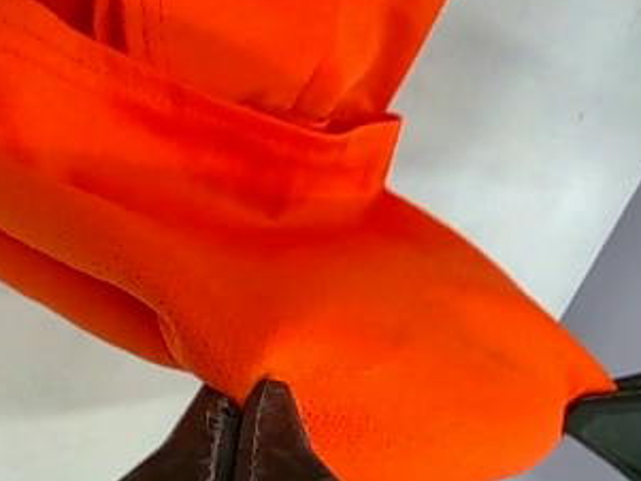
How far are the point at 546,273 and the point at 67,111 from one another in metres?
0.51

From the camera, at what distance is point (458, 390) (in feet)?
0.71

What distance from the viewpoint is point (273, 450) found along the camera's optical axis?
10.5 centimetres

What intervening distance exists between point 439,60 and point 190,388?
0.20 m

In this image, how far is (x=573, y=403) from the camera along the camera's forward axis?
12.02 inches

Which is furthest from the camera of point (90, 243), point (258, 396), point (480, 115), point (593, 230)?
point (593, 230)

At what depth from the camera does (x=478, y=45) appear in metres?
0.43

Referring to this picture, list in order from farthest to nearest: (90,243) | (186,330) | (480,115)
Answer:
(480,115) > (90,243) > (186,330)

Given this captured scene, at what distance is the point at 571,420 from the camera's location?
0.31 m

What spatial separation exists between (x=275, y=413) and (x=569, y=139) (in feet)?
1.61

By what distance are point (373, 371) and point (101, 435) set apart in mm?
218

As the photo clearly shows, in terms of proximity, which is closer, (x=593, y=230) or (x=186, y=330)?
(x=186, y=330)

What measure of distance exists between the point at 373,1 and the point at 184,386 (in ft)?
0.64

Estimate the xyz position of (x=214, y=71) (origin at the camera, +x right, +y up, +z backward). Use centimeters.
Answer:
(-3.6, 5.7, -28.7)

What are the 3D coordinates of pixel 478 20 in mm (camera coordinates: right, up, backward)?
(76, 106, -418)

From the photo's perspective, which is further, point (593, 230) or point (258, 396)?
point (593, 230)

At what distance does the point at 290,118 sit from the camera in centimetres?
32.1

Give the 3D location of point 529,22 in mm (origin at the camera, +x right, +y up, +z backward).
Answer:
(109, 114, -454)

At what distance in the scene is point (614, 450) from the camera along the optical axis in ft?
1.04

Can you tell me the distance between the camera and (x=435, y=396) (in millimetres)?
207

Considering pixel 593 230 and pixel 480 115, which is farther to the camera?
pixel 593 230

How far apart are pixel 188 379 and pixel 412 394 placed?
21.5 centimetres

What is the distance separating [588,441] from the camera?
0.31m
